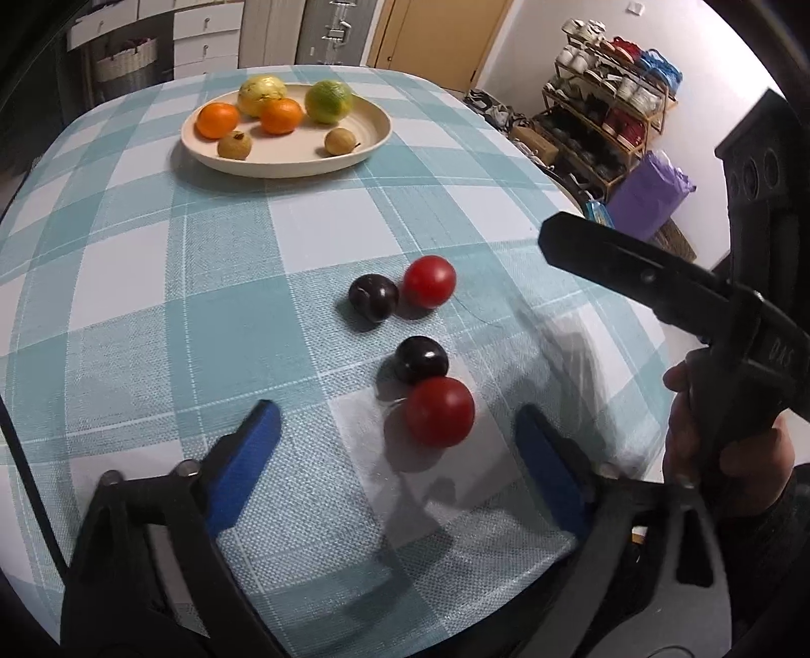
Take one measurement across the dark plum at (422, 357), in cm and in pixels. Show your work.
Real size ≈ 2.6 cm
Edge pixels: (392, 367), (445, 351)
Size in pixels = sqrt((445 - 392)^2 + (367 - 351)^2) = 55 px
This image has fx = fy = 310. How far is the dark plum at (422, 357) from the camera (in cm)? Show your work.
Distance = focal length * real size / size in pixels = 310 * 2.6 / 55 = 14.7 cm
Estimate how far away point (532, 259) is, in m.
0.241
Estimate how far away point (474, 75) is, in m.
1.917
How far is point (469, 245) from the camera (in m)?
0.225
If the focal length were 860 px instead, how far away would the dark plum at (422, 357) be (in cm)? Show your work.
Distance = focal length * real size / size in pixels = 860 * 2.6 / 55 = 40.7 cm
